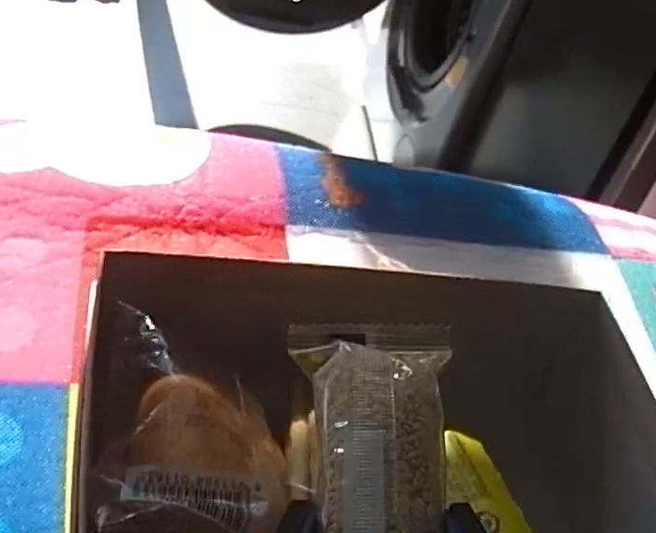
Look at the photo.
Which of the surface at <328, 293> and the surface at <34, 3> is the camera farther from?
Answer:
surface at <34, 3>
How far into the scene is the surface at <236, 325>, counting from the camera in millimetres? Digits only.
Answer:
251
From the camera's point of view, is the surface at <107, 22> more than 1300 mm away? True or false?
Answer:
true
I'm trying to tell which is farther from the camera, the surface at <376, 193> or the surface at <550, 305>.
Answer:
surface at <376, 193>
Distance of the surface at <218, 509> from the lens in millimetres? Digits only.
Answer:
174
